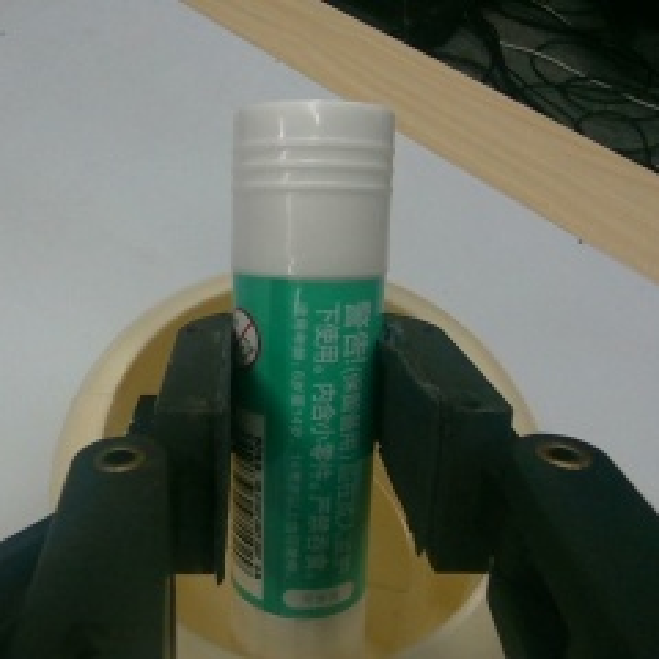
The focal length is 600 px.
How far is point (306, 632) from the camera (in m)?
0.095
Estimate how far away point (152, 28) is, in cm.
37.5
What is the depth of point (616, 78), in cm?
139.2
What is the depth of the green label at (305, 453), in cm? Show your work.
Real size ≈ 5.3 cm
Edge pixels: (304, 616), (307, 281)
Size in pixels = √((307 − 304)² + (616 − 281)²) = 335 px
Distance from the camera = focal length × real size / size in pixels = 600 × 5.3 / 335 = 9.5 cm
